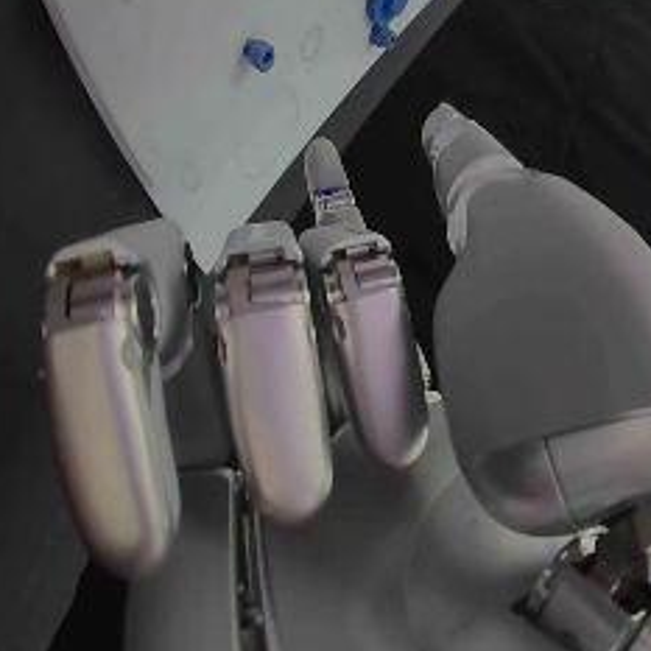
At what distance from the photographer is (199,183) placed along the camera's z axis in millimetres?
232

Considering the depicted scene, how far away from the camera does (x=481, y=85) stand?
724 mm

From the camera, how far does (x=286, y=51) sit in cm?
22.1

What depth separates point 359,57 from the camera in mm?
311

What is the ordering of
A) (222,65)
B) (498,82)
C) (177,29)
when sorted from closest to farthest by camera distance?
(177,29) → (222,65) → (498,82)

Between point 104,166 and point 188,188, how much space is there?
60 millimetres

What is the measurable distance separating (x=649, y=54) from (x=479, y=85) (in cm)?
73.0

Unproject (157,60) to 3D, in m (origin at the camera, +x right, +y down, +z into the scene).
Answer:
(-0.078, -0.083, 0.141)

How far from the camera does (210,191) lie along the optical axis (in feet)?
0.810

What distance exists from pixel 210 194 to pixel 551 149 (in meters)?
0.775

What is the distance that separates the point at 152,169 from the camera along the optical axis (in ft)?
0.574

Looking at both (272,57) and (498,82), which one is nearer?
(272,57)

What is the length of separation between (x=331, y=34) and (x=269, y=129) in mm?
77

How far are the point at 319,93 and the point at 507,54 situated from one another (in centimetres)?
74.5

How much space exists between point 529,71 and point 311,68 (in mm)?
783

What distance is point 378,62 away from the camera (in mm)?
362

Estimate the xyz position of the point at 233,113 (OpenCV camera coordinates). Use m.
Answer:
(-0.062, -0.100, 0.219)

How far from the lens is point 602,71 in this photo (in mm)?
736

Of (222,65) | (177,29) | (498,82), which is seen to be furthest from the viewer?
(498,82)

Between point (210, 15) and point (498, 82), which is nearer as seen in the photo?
point (210, 15)

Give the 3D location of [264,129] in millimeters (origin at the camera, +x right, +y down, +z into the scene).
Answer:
(-48, -109, 257)

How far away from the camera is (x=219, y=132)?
220 mm
